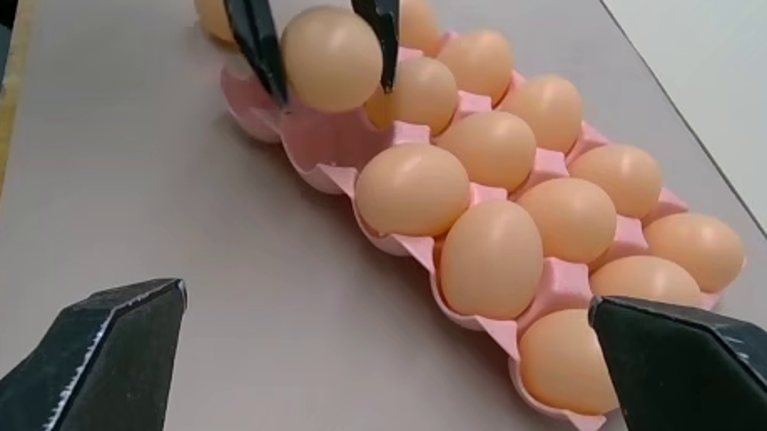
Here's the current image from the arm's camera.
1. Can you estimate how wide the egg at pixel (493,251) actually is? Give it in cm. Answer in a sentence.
That'd be about 3.8cm.
